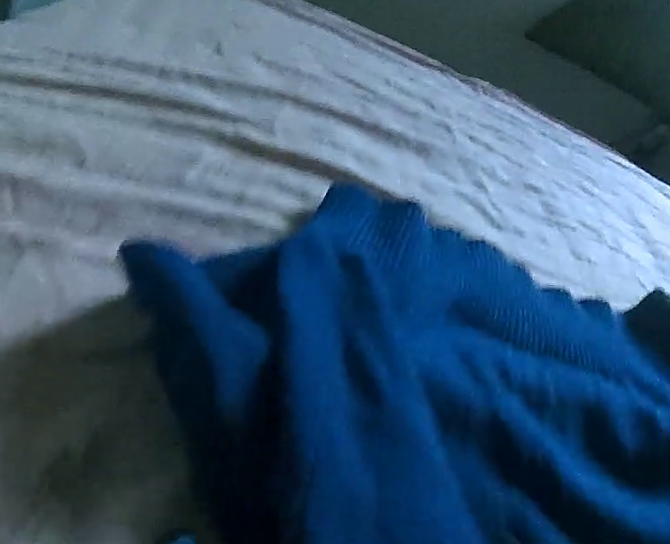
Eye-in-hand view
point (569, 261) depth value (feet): 1.3
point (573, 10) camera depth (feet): 4.4
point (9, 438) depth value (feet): 0.5
